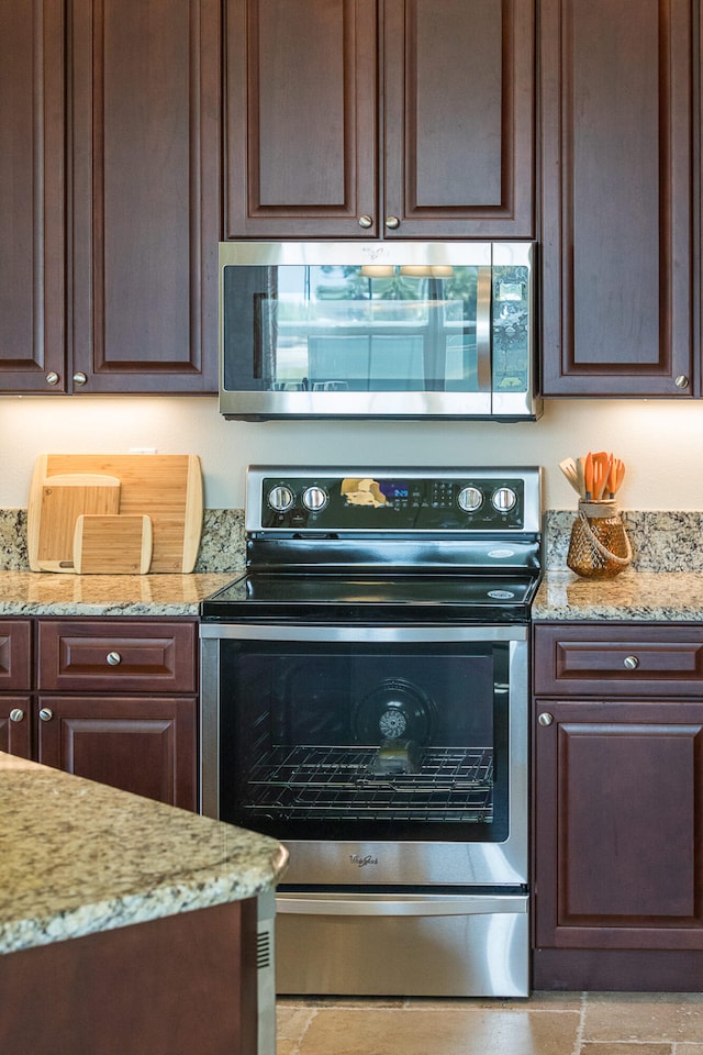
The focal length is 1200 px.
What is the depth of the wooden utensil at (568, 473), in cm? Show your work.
Edges: (560, 462), (578, 492)
Actual size ≈ 9.0 cm
Size in pixels = √((578 − 560)² + (492 − 462)²) = 35 px
Distance = focal length × actual size ÷ size in pixels = 1200 × 9.0 ÷ 35 = 308.6 cm
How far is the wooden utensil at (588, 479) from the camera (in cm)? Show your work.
Edges: (587, 454), (588, 497)
Actual size ≈ 10.9 cm
Size in pixels = √((588 − 587)² + (497 − 454)²) = 43 px
Distance = focal length × actual size ÷ size in pixels = 1200 × 10.9 ÷ 43 = 304.2 cm
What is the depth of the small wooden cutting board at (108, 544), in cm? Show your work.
Edges: (73, 545), (153, 545)
Actual size ≈ 21.2 cm
Size in pixels = 153 − 73 = 80 px
Distance = focal length × actual size ÷ size in pixels = 1200 × 21.2 ÷ 80 = 318.0 cm
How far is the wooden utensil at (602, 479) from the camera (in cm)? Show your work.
Edges: (601, 452), (600, 501)
Actual size ≈ 12.1 cm
Size in pixels = √((601 − 600)² + (501 − 452)²) = 49 px
Distance = focal length × actual size ÷ size in pixels = 1200 × 12.1 ÷ 49 = 296.3 cm
